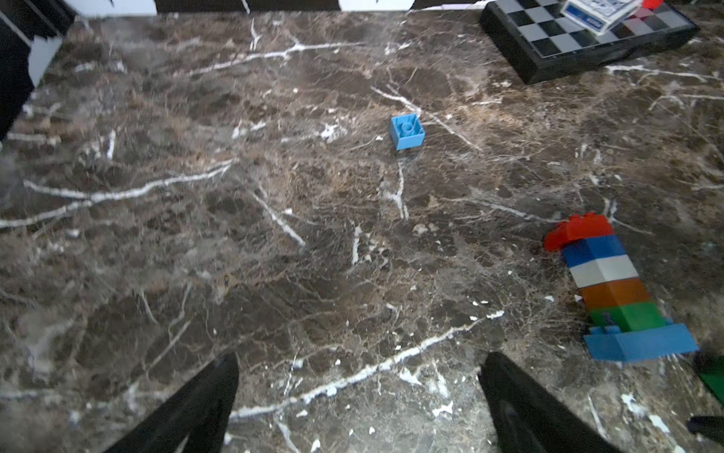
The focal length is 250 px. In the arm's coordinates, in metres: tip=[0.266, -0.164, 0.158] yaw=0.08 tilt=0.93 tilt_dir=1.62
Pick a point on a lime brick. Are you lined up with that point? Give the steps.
Lime brick: pixel (634, 316)
Going straight down, the gripper lands at: (349, 358)
Gap right in the picture ≈ 0.239 m
Gap up in the picture ≈ 0.029 m
Picture right, in the arm's axes = (cos(yaw), sin(yaw)) = (cos(0.08), sin(0.08)) = (0.997, 0.080)
Picture up, in the arm's axes = (-sin(yaw), cos(yaw)) = (-0.080, 0.997)
Move = gap right · picture right + gap up · picture up = 0.239 · (0.997, 0.080) + 0.029 · (-0.080, 0.997) = (0.236, 0.048) m
New position = tip + move = (0.266, -0.164) + (0.236, 0.048) = (0.502, -0.116) m
Distance to move = √(0.236² + 0.048²) = 0.241 m
Lined up (within 0.02 m)? 0.241 ≥ 0.02, so no
